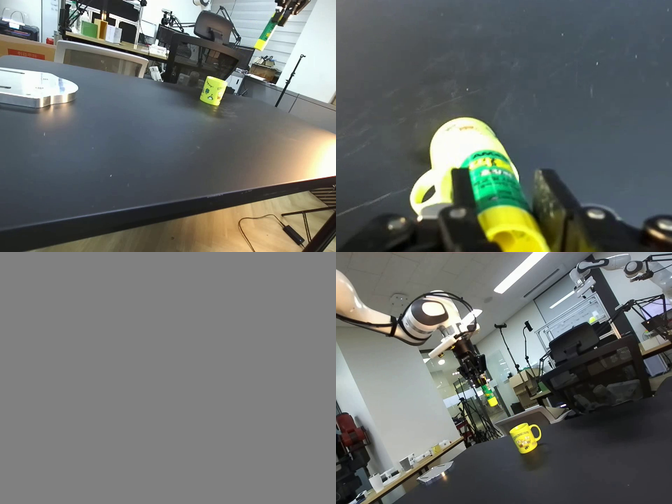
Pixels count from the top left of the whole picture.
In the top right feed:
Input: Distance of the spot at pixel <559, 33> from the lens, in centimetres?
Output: It's about 49.0 cm away.
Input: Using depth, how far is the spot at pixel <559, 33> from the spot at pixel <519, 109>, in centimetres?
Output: Around 9.6 cm.
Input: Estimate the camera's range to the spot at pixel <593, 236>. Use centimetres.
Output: The camera is 12.2 cm from the spot at pixel <593, 236>.
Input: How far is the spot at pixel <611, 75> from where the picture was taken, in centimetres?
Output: Close to 52.6 cm.
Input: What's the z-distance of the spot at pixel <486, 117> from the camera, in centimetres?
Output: Its depth is about 50.7 cm.
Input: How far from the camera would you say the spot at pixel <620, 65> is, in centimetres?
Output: Around 52.3 cm.
